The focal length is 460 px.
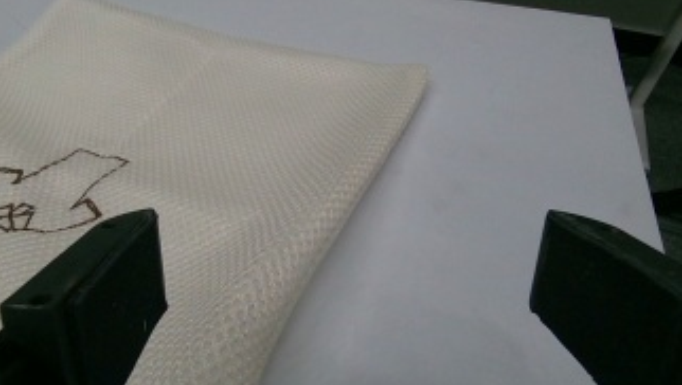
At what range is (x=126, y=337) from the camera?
0.075 m

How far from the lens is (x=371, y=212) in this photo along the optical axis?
0.748 ft

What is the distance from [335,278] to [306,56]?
190 mm

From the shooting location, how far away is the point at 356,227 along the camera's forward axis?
0.220m

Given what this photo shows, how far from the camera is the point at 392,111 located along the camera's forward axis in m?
0.292

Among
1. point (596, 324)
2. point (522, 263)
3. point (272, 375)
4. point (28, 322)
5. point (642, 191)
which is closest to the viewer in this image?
point (28, 322)

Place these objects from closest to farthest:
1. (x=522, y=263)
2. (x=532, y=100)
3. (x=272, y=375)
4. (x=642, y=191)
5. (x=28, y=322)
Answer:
(x=28, y=322), (x=272, y=375), (x=522, y=263), (x=642, y=191), (x=532, y=100)

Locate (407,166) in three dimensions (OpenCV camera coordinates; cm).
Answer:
(3.6, -1.4, 25.6)

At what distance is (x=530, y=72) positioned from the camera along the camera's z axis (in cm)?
33.6

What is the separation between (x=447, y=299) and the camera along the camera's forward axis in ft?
0.637

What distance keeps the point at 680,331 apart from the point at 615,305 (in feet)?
0.040

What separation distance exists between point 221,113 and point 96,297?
0.224 m

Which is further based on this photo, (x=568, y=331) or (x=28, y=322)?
(x=568, y=331)

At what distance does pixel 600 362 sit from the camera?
8.4cm

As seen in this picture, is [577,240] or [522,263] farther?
[522,263]

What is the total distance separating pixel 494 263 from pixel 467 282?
0.72 inches

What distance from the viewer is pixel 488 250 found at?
21.6 centimetres

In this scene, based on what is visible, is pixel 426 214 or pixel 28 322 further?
pixel 426 214

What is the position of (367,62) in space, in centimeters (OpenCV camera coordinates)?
(1.8, -9.1, 33.2)

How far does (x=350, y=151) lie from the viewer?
0.260m

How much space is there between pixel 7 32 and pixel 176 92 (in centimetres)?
17.0

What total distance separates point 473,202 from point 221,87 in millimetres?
173

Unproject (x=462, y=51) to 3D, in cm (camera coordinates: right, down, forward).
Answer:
(8.9, -10.4, 35.4)
